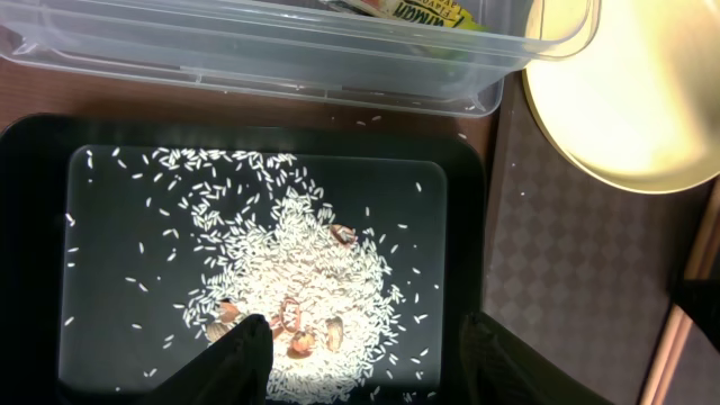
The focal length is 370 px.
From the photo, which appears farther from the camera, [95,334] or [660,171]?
[660,171]

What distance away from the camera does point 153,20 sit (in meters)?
0.160

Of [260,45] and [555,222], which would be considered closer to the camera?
[260,45]

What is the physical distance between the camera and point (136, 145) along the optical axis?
234 mm

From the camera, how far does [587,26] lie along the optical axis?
0.152 metres

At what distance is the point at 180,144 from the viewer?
0.235 meters

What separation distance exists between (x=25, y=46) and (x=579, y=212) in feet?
1.263

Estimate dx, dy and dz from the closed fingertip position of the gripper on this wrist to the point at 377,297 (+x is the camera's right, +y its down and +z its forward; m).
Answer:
(0.011, 0.030, 0.153)

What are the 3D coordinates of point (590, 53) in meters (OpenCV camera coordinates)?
(0.166, -0.110, 0.265)

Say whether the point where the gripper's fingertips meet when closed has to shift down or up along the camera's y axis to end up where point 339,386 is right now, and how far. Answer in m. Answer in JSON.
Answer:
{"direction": "down", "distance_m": 0.089}

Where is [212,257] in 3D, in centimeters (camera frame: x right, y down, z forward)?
(-9.8, 3.5, 23.8)

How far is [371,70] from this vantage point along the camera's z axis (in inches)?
8.04

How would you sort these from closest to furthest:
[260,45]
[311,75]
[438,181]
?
[260,45] → [311,75] → [438,181]

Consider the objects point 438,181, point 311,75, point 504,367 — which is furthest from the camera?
point 438,181

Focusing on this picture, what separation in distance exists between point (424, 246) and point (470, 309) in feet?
0.166

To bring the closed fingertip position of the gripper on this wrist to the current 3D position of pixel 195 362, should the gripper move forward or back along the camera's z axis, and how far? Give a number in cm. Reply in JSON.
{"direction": "back", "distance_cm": 2.9}

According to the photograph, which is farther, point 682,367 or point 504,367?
point 682,367

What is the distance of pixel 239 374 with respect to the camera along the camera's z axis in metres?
0.072

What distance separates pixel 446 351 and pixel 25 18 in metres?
0.316

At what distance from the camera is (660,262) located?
27.1 cm

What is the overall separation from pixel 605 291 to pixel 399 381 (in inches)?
6.46

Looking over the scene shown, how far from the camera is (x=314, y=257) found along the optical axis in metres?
0.244

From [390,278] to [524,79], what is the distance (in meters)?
0.168

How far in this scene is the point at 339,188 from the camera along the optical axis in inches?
9.74

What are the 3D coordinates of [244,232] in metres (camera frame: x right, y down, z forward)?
(-0.078, 0.019, 0.240)

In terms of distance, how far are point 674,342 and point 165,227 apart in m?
0.373

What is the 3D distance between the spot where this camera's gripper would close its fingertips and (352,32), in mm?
120
